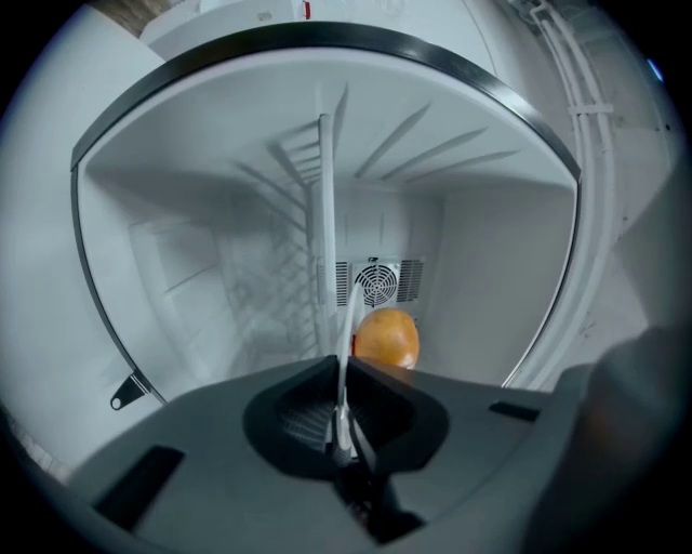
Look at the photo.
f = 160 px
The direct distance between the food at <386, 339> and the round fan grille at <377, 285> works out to 6.5 inches.
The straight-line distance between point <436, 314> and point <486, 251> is 6.5 inches.
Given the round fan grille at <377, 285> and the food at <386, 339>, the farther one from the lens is the round fan grille.
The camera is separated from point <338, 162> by 5.8 inches.
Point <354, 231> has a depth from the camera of 10.2 inches.
